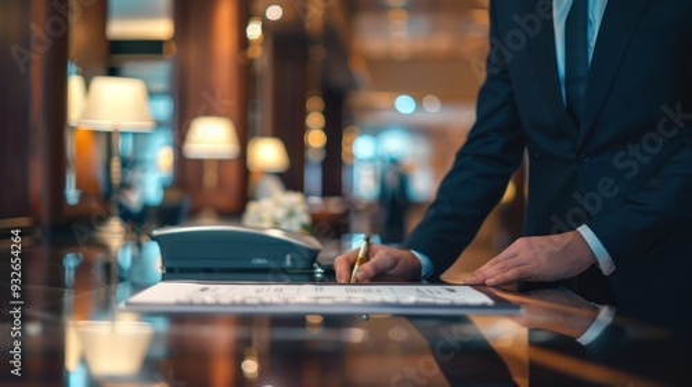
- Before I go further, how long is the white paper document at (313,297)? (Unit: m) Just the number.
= 0.41
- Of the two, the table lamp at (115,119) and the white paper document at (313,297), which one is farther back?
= table lamp
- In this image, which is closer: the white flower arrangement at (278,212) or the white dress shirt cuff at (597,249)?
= white dress shirt cuff
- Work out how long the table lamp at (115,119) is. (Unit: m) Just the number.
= 0.48
